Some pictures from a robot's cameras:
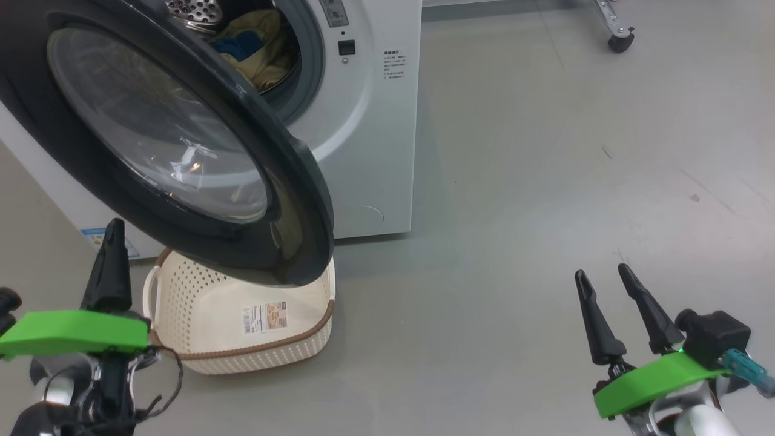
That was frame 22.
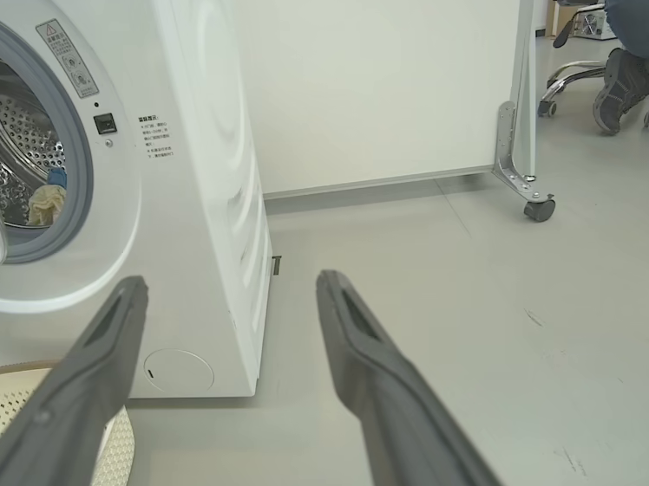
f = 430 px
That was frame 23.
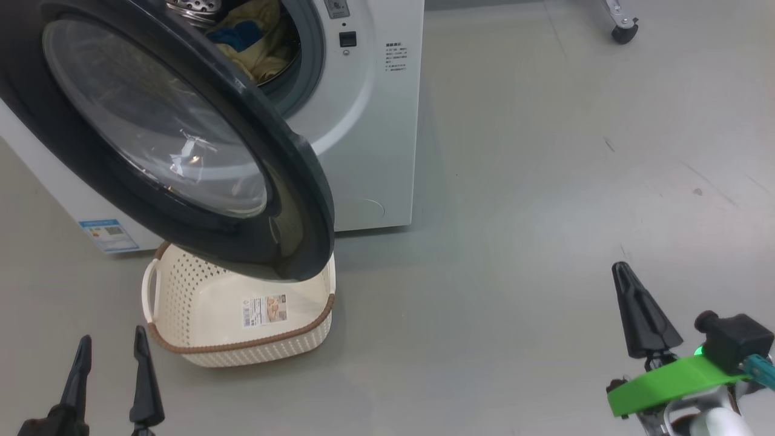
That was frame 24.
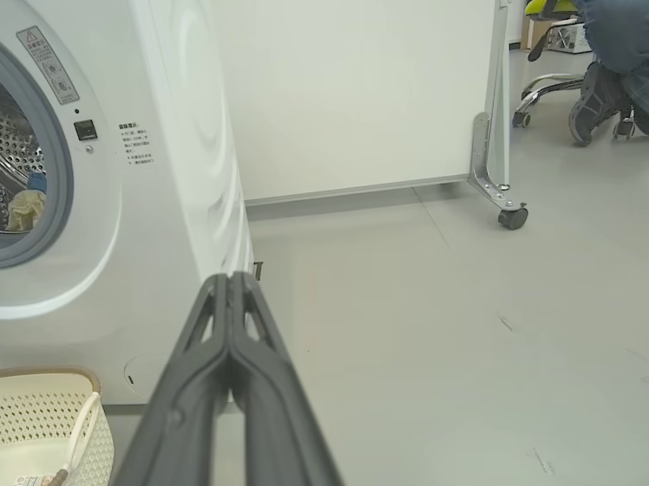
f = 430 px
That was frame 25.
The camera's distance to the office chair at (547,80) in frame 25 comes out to 178.3 centimetres.
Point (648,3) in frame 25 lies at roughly 120.6 centimetres from the camera.
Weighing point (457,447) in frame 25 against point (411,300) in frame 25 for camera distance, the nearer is point (457,447) in frame 25.
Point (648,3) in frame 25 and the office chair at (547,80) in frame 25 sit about 57.7 centimetres from each other.
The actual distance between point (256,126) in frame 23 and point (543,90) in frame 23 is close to 115.8 centimetres.
